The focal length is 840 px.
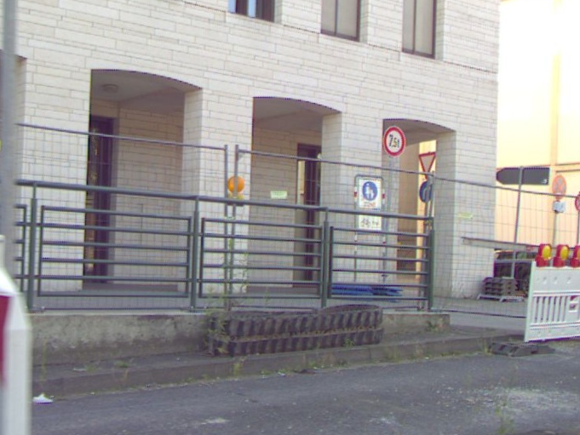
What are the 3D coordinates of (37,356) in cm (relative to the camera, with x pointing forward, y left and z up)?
(749, 233, -125)

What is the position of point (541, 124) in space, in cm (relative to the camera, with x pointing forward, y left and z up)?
(3421, -897, 332)

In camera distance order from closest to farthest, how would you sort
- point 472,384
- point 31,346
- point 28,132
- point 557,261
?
point 31,346, point 472,384, point 557,261, point 28,132

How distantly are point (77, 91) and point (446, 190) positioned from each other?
32.2 ft

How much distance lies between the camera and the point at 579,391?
857cm

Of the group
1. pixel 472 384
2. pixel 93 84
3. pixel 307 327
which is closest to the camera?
pixel 472 384

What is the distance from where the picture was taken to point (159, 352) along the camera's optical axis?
27.4ft

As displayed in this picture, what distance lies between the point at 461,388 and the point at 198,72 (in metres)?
8.89

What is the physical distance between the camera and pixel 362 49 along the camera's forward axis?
60.5 feet

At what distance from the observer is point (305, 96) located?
1747 cm

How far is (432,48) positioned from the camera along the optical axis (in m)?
20.2

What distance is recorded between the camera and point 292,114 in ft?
65.2

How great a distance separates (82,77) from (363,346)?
6.76m

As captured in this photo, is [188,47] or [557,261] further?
[188,47]

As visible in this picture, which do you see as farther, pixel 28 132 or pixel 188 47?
pixel 188 47

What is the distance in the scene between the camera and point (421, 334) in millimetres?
10736

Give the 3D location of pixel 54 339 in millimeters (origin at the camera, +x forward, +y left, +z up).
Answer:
(7709, 2226, -1115)

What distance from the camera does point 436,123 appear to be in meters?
20.6

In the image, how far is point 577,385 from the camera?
8796 mm

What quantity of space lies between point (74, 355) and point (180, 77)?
27.7 ft

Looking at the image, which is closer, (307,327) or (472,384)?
(472,384)

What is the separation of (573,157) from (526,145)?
1911 millimetres

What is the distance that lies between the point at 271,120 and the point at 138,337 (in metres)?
12.4
